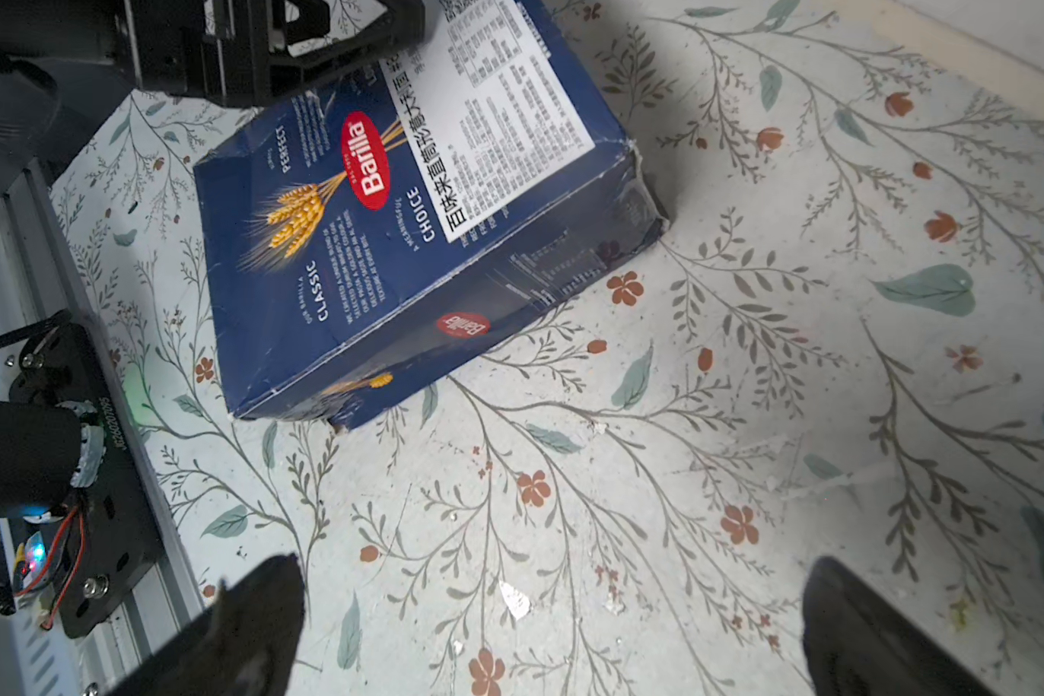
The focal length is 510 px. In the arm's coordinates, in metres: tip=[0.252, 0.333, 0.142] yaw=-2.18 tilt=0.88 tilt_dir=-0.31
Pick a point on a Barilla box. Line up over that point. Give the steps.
Barilla box: at (419, 202)
Going straight down, the gripper lands at: (654, 537)
Gap right in the picture ≈ -0.074 m
Gap up in the picture ≈ 0.118 m
Picture right, in the arm's axes = (cos(yaw), sin(yaw)) = (cos(-2.18), sin(-2.18)) = (-0.572, -0.820)
Picture up, in the arm's axes = (-sin(yaw), cos(yaw)) = (0.820, -0.572)
Move = gap right × picture right + gap up × picture up = -0.074 × (-0.572, -0.820) + 0.118 × (0.820, -0.572) = (0.139, -0.007) m
Goal = tip + move = (0.252, 0.333) + (0.139, -0.007) = (0.391, 0.326) m
Distance to move = √(0.139² + (-0.007)²) = 0.139 m
Lined up before the move (within 0.02 m)? 0.139 ≥ 0.02, so no
